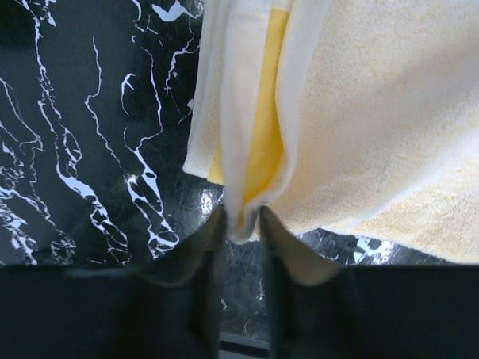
In 3D, how far are the fingertips from the towel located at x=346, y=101 in centimetres? Format: JSON
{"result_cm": 7.1}

